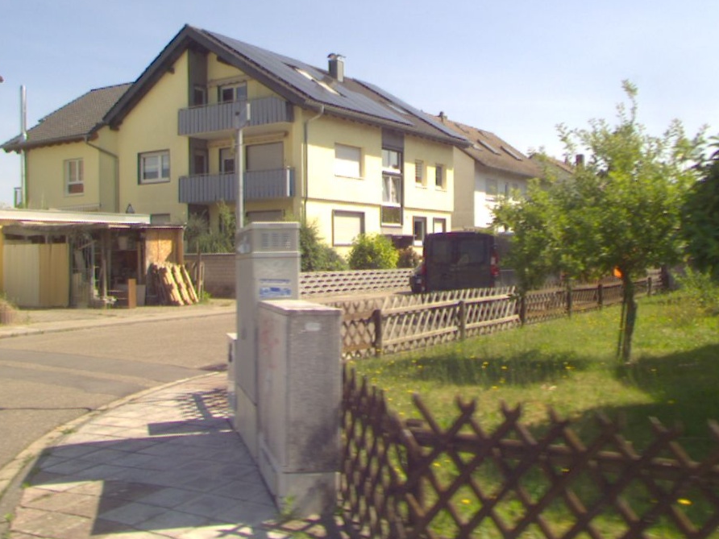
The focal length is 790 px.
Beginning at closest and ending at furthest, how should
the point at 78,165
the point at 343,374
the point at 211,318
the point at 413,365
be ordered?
the point at 343,374 < the point at 413,365 < the point at 211,318 < the point at 78,165

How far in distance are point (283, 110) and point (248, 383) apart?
1017 inches

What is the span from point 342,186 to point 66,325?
57.7 feet

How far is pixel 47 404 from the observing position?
26.1 ft

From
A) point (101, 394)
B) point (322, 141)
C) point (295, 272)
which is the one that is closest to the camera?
point (295, 272)

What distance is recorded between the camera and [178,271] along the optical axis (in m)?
23.4

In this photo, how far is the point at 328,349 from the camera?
431 centimetres

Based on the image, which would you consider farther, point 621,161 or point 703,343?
point 703,343

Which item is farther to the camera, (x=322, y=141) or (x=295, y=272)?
(x=322, y=141)

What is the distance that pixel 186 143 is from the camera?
3418 centimetres

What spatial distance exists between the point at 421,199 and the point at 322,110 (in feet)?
33.2

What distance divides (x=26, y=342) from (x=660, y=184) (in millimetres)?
10756

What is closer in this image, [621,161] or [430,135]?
[621,161]

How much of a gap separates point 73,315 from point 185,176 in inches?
610

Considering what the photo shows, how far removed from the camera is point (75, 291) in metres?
22.7

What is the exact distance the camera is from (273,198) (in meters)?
31.3

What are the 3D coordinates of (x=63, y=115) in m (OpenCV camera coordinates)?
(-15.55, -7.75, 40.74)

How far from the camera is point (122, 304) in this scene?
23636mm

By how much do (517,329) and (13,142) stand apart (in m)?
32.4

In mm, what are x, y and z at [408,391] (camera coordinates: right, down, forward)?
(461, 1115, 7624)

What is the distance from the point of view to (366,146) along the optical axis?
34815 mm

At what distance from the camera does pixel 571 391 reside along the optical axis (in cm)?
715

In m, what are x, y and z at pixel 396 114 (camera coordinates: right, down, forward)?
(1.81, -7.37, 39.05)
